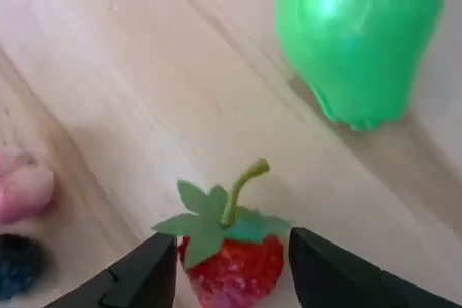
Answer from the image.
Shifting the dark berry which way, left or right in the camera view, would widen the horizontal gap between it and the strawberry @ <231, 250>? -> Left
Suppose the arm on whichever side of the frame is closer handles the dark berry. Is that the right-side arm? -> No
